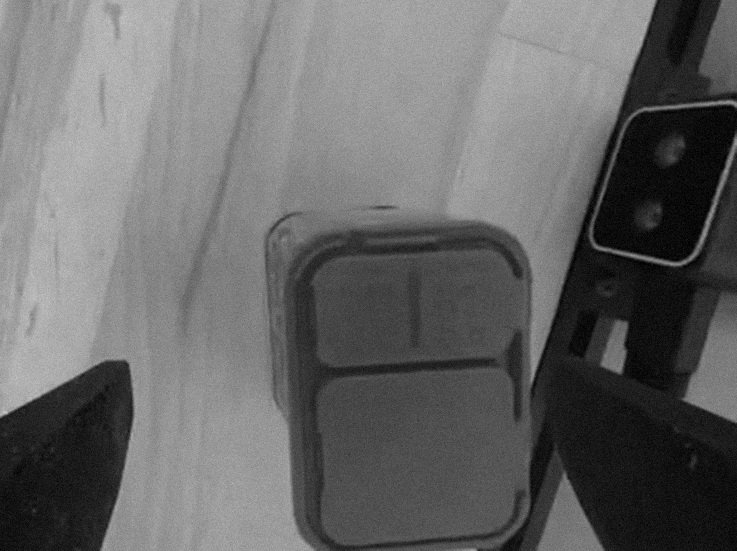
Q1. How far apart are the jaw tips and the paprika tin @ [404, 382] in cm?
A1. 2.2 cm.

